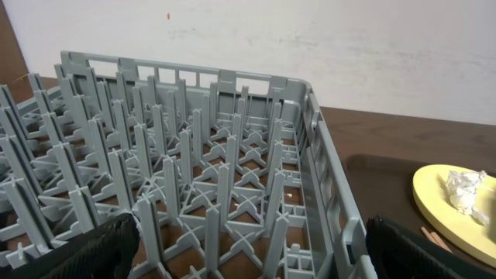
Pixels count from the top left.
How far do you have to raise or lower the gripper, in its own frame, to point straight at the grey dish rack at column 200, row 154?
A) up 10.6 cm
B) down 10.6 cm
B)

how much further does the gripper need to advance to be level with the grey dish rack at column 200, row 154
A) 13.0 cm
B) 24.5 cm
B)

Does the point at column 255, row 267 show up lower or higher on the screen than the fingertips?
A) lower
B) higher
A)

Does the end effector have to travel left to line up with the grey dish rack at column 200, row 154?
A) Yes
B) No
A)

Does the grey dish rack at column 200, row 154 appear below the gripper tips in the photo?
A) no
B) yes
A)

